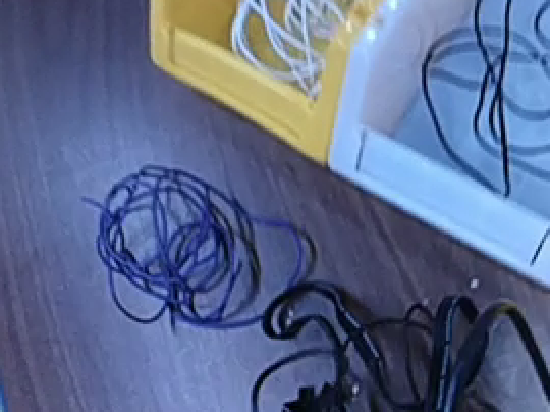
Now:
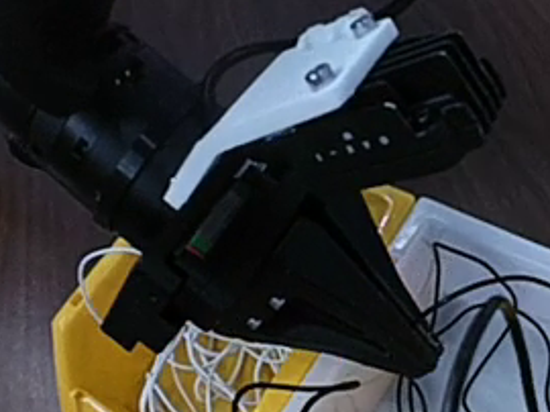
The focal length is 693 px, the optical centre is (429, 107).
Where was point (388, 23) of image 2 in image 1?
moved
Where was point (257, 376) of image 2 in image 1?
[346, 2]
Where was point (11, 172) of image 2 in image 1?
out of view
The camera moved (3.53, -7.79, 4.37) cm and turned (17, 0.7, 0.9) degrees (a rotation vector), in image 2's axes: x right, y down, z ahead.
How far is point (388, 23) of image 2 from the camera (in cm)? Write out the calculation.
Same point in image 1: it moved, so can't triangulate
Depth ≈ 15.8 cm
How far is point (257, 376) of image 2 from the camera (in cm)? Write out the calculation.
Same point in image 1: (346, 2)
Lens distortion: too large to triangulate
Depth ≈ 30.4 cm
